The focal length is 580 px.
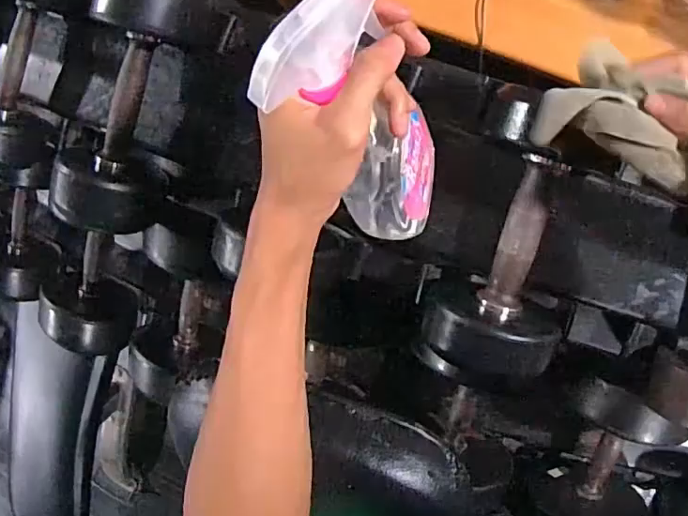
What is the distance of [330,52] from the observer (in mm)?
253

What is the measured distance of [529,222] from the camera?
0.463 metres

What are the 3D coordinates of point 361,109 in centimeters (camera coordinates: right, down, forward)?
(0.7, -6.7, 25.6)

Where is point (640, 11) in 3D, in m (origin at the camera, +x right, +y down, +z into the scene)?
(0.323, -0.279, 0.541)

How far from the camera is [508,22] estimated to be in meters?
0.559

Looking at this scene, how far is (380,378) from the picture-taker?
0.874 meters

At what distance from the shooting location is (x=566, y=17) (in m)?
0.543

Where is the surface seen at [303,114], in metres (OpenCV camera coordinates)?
(-0.020, -0.066, 0.266)

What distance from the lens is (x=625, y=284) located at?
491 millimetres

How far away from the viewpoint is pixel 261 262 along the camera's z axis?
0.298 metres

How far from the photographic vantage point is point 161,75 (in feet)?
1.944

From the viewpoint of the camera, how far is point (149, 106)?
1.938ft
